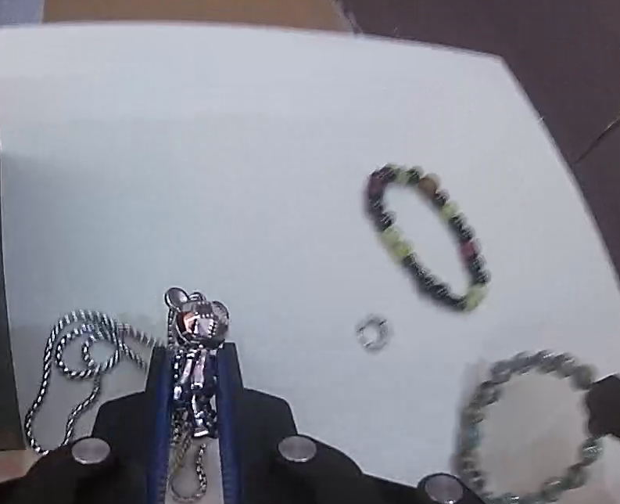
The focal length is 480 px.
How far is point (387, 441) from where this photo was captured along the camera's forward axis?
17.2 cm

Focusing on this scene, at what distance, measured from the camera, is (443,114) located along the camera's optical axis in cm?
27.2

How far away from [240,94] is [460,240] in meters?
0.13

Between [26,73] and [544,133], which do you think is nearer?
[26,73]

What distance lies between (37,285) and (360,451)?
13.0cm

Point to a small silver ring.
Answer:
(369,331)

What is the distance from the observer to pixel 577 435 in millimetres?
211

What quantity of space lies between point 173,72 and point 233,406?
16.9cm

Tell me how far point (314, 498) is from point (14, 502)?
0.05 metres

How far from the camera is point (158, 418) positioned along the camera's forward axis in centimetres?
9.0

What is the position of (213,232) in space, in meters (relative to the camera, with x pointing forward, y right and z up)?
(0.181, -0.037, 0.008)

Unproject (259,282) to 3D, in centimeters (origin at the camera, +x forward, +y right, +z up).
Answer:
(17.9, -1.9, -1.1)

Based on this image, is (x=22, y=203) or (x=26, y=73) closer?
(x=22, y=203)

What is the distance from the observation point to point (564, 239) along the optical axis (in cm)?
26.8

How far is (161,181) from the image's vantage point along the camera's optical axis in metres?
0.18

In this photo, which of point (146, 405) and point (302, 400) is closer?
point (146, 405)

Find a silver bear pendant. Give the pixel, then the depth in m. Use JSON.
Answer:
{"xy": [197, 333], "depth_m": 0.120}

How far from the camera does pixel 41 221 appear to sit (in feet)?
0.51

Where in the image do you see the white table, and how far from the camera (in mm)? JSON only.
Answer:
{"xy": [232, 169], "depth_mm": 197}

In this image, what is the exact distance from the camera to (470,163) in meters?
0.26
